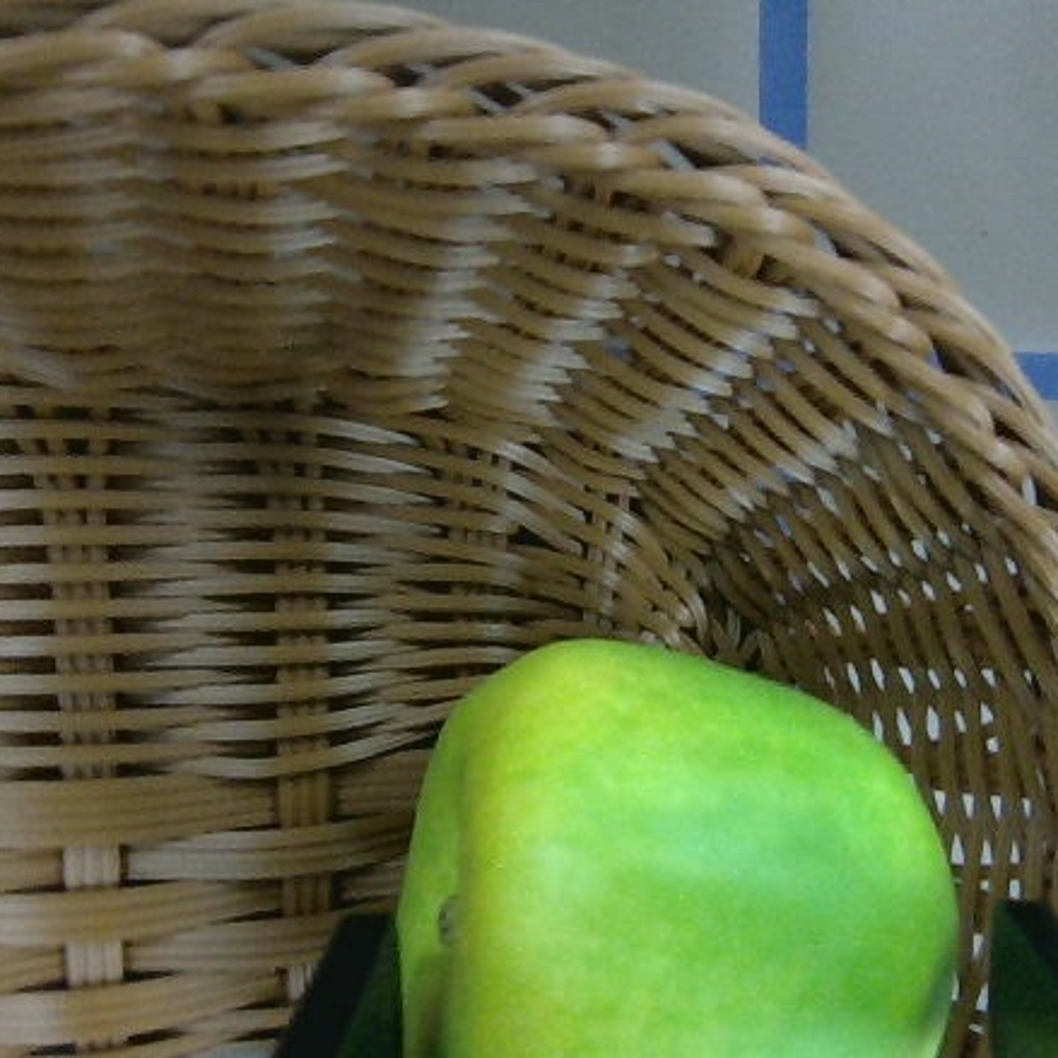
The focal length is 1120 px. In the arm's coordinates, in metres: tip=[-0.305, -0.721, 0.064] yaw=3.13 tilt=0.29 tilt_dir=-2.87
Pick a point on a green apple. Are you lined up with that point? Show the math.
Green apple: pixel (680, 902)
Where the gripper would land: (689, 945)
Offset right in the image ≈ -0.007 m
Offset up in the image ≈ 0.012 m
Image right, in the arm's axes = (cos(yaw), sin(yaw)) = (cos(3.13), sin(3.13)) = (-1.000, 0.012)
Image up, in the arm's axes = (-sin(yaw), cos(yaw)) = (-0.012, -1.000)
Move = offset right × image right + offset up × image up = -0.007 × (-1.000, 0.012) + 0.012 × (-0.012, -1.000) = (0.007, -0.012) m
Goal = tip + move = (-0.305, -0.721) + (0.007, -0.012) = (-0.298, -0.733) m
Distance to move = √(0.007² + (-0.012)²) = 0.014 m
Lined up (within 0.02 m)? 0.014 < 0.02, so yes
